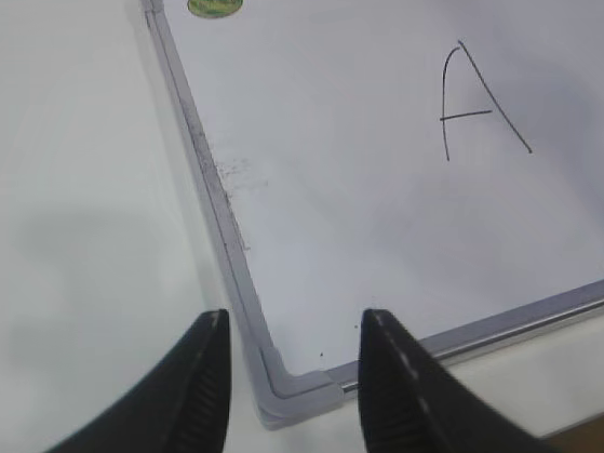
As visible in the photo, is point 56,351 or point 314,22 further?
point 314,22

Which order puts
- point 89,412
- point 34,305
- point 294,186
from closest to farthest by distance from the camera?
point 89,412 → point 34,305 → point 294,186

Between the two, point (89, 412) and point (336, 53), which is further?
point (336, 53)

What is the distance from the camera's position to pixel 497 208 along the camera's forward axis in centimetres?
39.3

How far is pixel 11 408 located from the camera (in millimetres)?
309

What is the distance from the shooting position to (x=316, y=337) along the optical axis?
33.4 centimetres

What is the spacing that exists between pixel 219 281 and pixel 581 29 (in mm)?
426

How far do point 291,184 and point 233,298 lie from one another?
0.104 meters

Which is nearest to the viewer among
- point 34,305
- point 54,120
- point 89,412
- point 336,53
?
point 89,412

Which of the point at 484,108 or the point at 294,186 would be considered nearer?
the point at 294,186

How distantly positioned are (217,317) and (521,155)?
14.62 inches

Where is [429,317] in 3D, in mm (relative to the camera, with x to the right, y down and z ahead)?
(81, 57, 343)

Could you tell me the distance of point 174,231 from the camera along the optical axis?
0.381m

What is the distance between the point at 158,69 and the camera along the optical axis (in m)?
0.487

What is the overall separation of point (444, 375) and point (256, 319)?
0.845 feet

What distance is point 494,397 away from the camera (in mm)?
317

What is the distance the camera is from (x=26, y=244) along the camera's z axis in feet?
1.227

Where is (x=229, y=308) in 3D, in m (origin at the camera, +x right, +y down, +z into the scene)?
(-0.047, 0.054, 0.348)

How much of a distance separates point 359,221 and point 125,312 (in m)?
0.172

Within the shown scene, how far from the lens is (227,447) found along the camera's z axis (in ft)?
0.978

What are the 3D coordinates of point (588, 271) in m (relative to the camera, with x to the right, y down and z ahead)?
(0.189, 0.030, 0.362)

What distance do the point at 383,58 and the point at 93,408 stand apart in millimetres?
373

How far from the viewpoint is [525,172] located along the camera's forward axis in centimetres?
41.3
